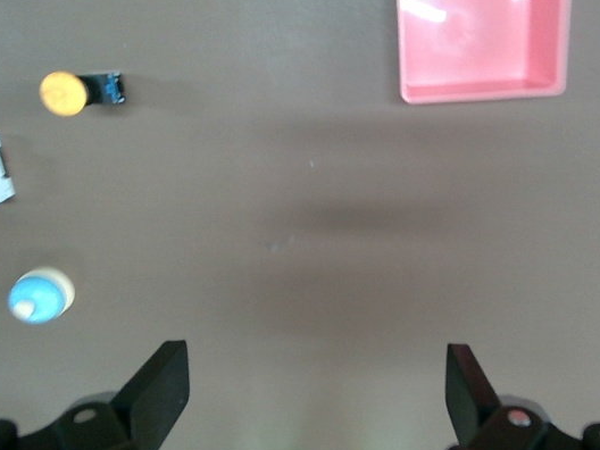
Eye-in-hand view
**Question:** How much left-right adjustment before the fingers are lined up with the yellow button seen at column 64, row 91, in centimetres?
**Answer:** left by 24.7 centimetres

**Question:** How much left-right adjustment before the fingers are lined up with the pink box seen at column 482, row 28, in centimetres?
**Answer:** right by 14.7 centimetres

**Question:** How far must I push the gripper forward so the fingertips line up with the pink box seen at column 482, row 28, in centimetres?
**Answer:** 30.3 centimetres

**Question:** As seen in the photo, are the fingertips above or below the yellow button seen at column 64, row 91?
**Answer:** below

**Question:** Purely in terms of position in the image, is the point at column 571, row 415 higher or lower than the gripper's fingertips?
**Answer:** lower

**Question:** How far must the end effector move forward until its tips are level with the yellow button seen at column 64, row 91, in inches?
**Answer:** 9.9 inches

